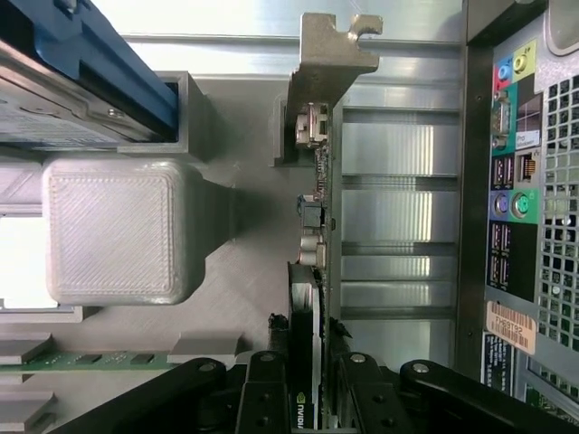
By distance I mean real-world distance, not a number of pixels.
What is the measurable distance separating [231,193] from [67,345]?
134mm

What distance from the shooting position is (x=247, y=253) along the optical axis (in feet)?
0.70

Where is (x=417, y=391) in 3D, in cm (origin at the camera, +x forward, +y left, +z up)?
(9.6, -3.5, -4.7)

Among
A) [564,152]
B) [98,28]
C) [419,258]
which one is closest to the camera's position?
[98,28]

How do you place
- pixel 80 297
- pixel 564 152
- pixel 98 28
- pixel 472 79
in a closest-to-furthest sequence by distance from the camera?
pixel 80 297
pixel 98 28
pixel 564 152
pixel 472 79

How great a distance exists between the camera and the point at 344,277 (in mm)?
221

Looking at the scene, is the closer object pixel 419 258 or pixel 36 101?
pixel 36 101

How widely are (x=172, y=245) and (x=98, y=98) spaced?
0.07m

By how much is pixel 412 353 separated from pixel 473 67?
0.17 m

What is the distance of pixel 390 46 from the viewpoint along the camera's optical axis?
21.4 centimetres

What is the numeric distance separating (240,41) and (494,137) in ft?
0.51

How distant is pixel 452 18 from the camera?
213mm

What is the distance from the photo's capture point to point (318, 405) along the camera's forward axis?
0.423 feet

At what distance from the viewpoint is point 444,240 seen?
220mm

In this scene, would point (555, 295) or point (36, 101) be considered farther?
point (555, 295)

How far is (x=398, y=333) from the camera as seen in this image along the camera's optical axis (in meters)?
0.22

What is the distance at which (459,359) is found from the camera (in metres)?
0.21

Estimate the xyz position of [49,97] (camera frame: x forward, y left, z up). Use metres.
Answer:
(0.103, 0.070, 0.036)

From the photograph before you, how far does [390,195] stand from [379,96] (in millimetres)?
61

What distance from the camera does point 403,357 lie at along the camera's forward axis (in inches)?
8.82

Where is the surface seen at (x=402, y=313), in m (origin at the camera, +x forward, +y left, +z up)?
(0.223, -0.071, -0.058)

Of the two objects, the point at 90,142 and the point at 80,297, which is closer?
the point at 80,297
